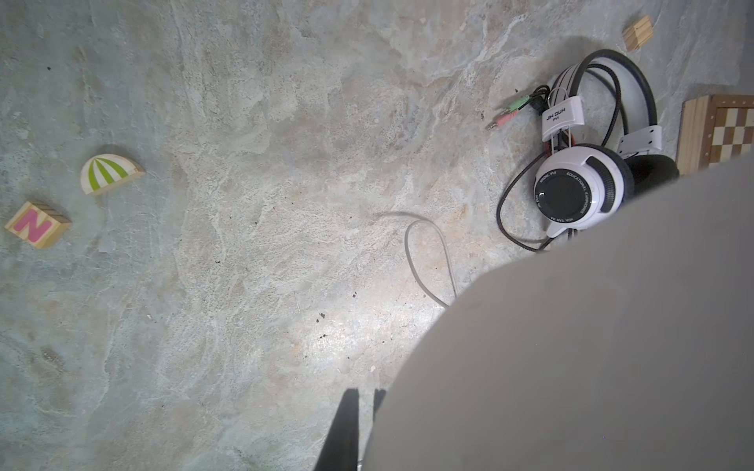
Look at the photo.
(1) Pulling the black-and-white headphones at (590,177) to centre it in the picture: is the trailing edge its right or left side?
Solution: right
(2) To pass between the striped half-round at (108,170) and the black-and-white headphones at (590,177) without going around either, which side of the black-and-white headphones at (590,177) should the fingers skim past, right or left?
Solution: left
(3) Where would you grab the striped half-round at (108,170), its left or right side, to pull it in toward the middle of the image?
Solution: right
